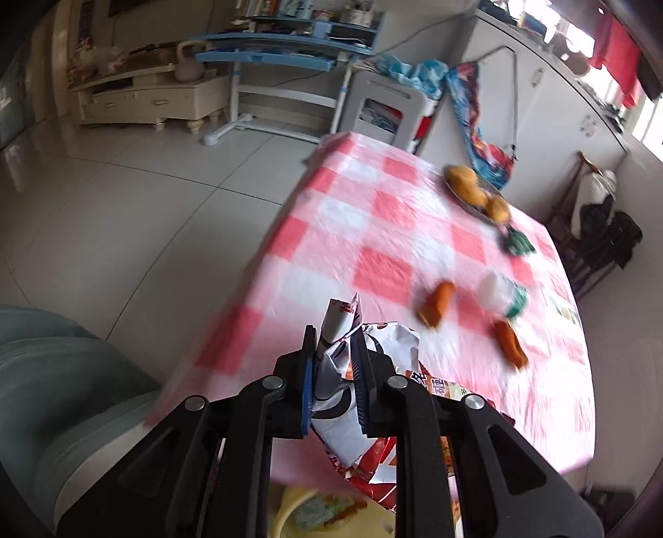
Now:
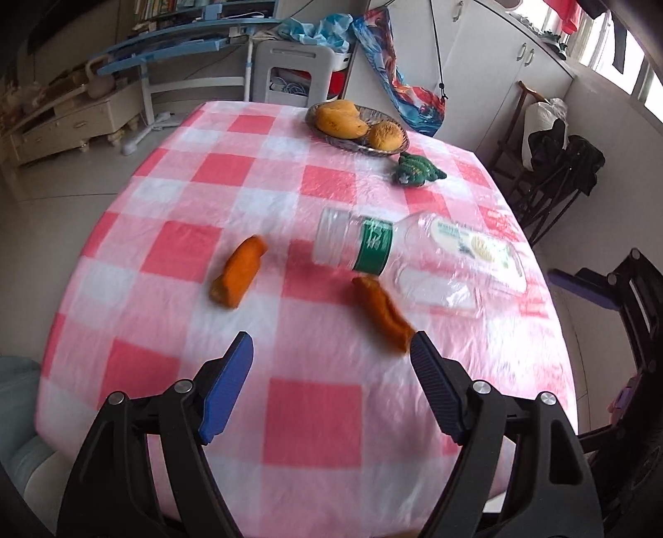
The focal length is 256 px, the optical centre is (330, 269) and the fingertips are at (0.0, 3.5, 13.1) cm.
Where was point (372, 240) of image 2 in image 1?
[519, 300]
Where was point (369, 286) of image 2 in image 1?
[507, 327]
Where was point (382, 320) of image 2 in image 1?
[512, 350]
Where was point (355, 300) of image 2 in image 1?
[494, 334]
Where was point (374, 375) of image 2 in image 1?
[504, 385]
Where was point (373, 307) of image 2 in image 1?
[506, 341]
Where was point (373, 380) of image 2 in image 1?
[504, 388]
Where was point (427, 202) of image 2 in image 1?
[524, 270]
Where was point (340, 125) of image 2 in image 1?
[473, 195]
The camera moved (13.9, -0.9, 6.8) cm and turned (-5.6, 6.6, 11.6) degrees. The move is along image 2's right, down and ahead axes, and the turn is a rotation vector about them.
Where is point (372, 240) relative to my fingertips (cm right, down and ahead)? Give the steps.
In image 1: (519, 300)
Lens distortion: too large to triangulate
Estimated depth ≈ 15.8 cm
Right of the camera = (x - centre x) · depth / focal length = (372 - 330) · 15.8 / 256 = 2.6 cm
Down from the camera = (y - centre y) · depth / focal length = (240 - 269) · 15.8 / 256 = -1.8 cm
From the fingertips = (right, down, depth) - fingertips = (2.6, -1.8, 15.8) - (0.0, 3.5, 13.1) = (2.6, -5.3, 2.7) cm
Between the fingers? no
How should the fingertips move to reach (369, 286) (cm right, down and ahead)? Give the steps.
In image 1: (507, 327)
Lens distortion: too large to triangulate
Estimated depth ≈ 17.4 cm
Right of the camera = (x - centre x) · depth / focal length = (369 - 330) · 17.4 / 256 = 2.7 cm
Down from the camera = (y - centre y) · depth / focal length = (286 - 269) · 17.4 / 256 = 1.2 cm
From the fingertips = (right, down, depth) - fingertips = (2.7, 1.2, 17.4) - (0.0, 3.5, 13.1) = (2.7, -2.3, 4.3) cm
Between the fingers? no
